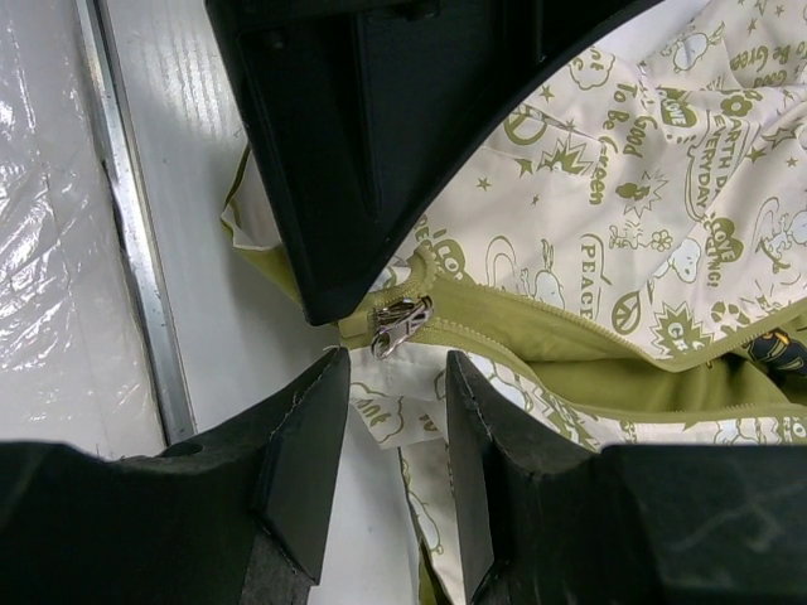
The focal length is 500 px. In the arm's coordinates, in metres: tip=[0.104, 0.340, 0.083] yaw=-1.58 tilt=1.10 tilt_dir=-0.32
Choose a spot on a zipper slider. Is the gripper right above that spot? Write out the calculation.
Zipper slider: at (399, 320)
Spot straight below the gripper: (384, 361)
Offset right in the image ~ -0.001 m
Offset up in the image ~ 0.011 m
Image right, in the arm's axes = (cos(yaw), sin(yaw)) = (cos(-1.58), sin(-1.58)) = (-0.009, -1.000)
Image up, in the arm's axes = (-sin(yaw), cos(yaw)) = (1.000, -0.009)
Move = offset right * image right + offset up * image up = -0.001 * (-0.009, -1.000) + 0.011 * (1.000, -0.009) = (0.011, 0.001) m
Goal = tip + move = (0.104, 0.340) + (0.011, 0.001) = (0.115, 0.341) m
Length of the move = sqrt(0.011**2 + 0.001**2) = 0.011 m
Lined up (within 0.02 m)? 0.011 < 0.02, so yes
